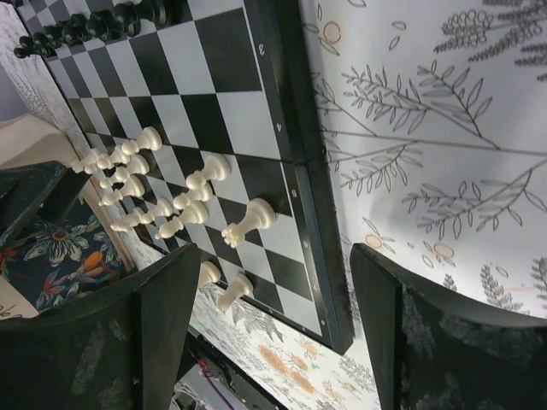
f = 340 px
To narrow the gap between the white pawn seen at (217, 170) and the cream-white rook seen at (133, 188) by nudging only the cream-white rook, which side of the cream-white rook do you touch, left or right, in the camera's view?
left
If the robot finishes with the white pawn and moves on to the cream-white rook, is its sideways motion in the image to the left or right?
left
